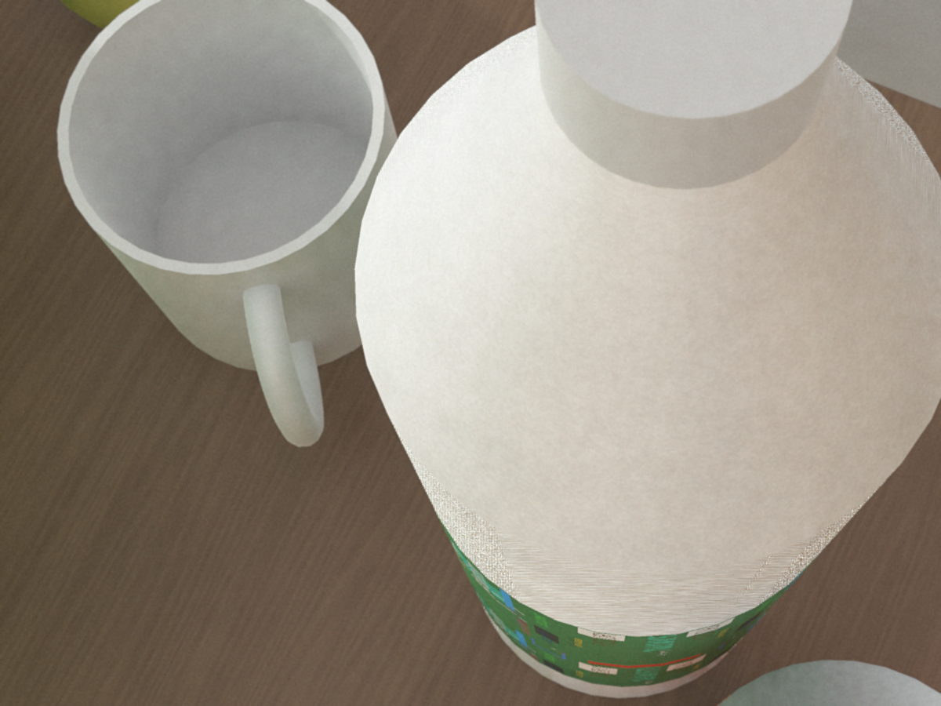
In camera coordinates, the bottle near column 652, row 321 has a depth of 0.166 m.
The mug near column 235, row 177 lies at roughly 0.474 m from the camera.
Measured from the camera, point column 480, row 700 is 0.423 m away.
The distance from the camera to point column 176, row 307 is 0.411 m.
